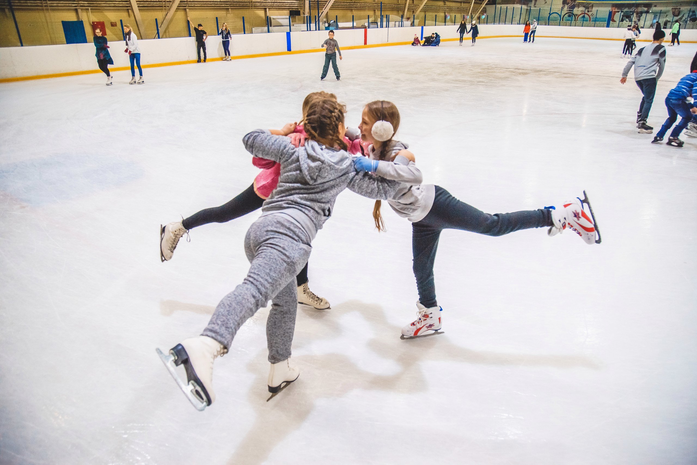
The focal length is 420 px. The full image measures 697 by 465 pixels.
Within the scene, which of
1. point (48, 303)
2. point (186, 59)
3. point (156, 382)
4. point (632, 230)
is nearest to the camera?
point (156, 382)

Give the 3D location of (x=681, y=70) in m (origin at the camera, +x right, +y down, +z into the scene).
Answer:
(8.09, -3.94, 10.16)

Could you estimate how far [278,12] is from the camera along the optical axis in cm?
1767

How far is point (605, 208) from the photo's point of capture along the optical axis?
3.00m

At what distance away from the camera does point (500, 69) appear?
10.6 meters

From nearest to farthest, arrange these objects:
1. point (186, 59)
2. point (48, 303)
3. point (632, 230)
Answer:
point (48, 303) → point (632, 230) → point (186, 59)

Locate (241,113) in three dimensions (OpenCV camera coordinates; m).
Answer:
(-1.47, -1.63, 5.73)

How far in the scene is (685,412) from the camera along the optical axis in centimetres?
143

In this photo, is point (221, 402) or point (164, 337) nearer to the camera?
point (221, 402)

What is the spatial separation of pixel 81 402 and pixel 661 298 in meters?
2.54

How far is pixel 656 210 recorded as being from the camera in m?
2.96

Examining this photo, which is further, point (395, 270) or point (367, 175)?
point (395, 270)

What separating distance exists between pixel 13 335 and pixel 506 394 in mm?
2018

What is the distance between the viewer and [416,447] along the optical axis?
1325mm

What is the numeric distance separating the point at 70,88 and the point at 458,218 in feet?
28.8

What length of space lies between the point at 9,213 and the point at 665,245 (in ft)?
13.9

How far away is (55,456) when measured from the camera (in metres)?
1.28

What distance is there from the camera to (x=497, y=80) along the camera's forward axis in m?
8.86

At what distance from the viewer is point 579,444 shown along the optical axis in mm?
1329

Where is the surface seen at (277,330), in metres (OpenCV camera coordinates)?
(-0.23, 0.32, 1.37)

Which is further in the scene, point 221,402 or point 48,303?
point 48,303

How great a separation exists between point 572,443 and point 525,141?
384 centimetres

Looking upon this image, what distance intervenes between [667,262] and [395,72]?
847 cm
